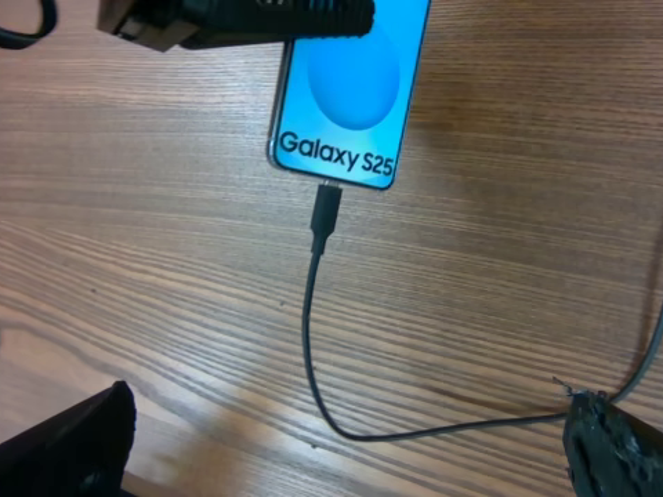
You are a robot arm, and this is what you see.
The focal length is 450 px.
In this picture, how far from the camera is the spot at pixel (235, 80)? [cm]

34.6 cm

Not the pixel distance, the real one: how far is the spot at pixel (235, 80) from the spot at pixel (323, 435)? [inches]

10.9 in

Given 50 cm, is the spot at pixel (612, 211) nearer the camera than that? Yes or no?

yes

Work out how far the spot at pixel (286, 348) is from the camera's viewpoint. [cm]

34.4 cm

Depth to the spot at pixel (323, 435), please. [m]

0.335 m

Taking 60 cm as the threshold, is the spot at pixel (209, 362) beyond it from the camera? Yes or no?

no

